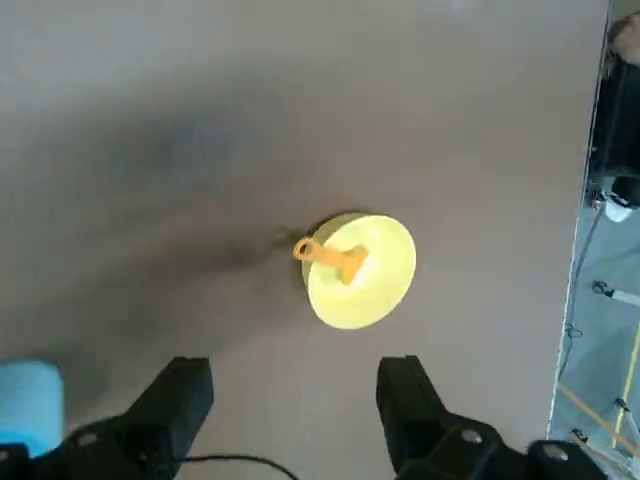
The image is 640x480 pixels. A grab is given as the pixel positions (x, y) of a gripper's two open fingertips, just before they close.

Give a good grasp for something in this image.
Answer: [[306, 314], [348, 240]]

